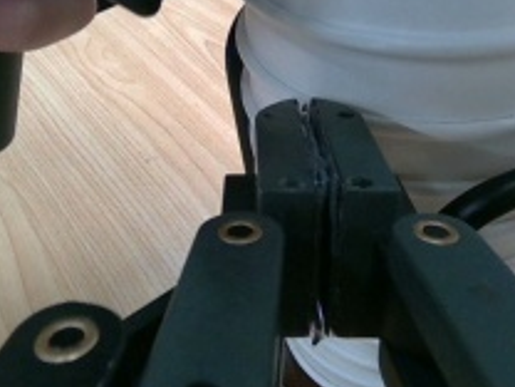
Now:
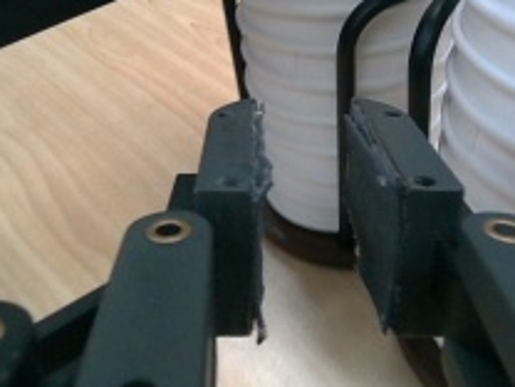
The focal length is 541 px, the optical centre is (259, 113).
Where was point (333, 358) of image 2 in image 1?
out of view
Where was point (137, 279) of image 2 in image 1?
on the gripper
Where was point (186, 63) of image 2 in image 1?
[196, 98]
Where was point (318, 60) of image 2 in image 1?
hidden
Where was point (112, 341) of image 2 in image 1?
on the gripper
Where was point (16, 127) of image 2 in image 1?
out of view
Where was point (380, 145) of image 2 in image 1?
on the gripper
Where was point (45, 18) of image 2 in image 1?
out of view
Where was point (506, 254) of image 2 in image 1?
on the gripper
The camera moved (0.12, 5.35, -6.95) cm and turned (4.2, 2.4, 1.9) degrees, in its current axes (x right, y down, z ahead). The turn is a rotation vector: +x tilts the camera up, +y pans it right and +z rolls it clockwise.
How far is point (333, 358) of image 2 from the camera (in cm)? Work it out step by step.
In image 1: out of view, so can't triangulate
Estimated depth ~ 20.6 cm
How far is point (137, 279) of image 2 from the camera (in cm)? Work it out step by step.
In image 1: it moves with the camera, so can't triangulate
Estimated depth ~ 6.1 cm
